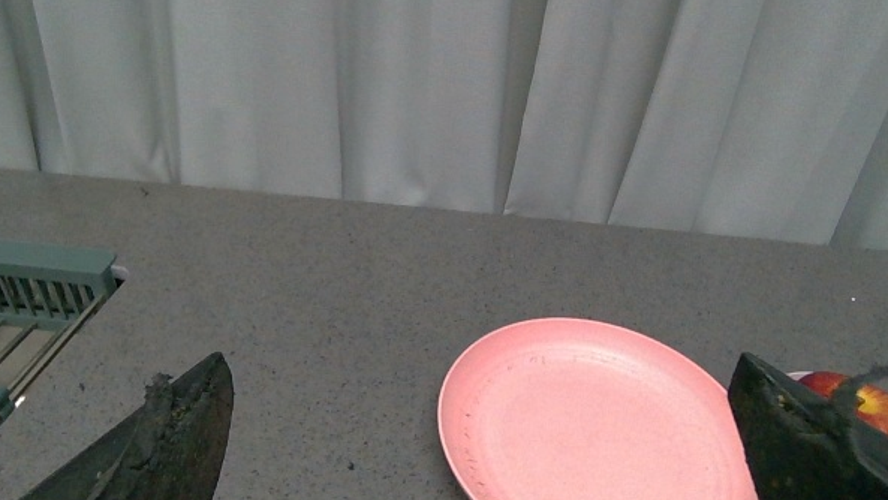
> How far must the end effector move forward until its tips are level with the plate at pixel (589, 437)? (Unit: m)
The axial distance from the jaws to the plate at pixel (589, 437) is 0.235 m.
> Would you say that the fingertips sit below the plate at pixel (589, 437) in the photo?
No.
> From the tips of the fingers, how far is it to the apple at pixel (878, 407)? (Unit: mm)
The gap between the jaw tips and the apple at pixel (878, 407) is about 407 mm.
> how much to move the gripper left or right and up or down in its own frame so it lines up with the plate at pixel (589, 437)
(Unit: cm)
In the gripper's own frame, pointing the fingers straight at the plate at pixel (589, 437) calls for a shift of 11.4 cm to the right and 26.3 cm down.
